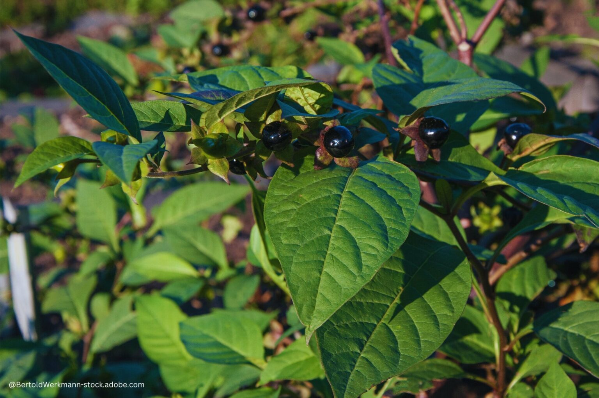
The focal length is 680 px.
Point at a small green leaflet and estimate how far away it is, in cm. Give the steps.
Pixel: (52, 156)
Opposite edges: (14, 183), (86, 141)
Size in pixels = sqrt((86 - 14)**2 + (183 - 141)**2) = 83 px
Real size ~ 4.6 cm
Depth = focal length * real size / size in pixels = 680 * 4.6 / 83 = 37.7 cm
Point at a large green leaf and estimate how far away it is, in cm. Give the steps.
Pixel: (336, 228)
Opposite edges: (291, 295), (386, 160)
Size in pixels = sqrt((386 - 291)**2 + (295 - 160)**2) = 165 px
Real size ~ 8.8 cm
Depth = focal length * real size / size in pixels = 680 * 8.8 / 165 = 36.3 cm
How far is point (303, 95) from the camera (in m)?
0.431
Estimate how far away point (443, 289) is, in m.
0.429
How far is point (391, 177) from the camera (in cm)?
38.6
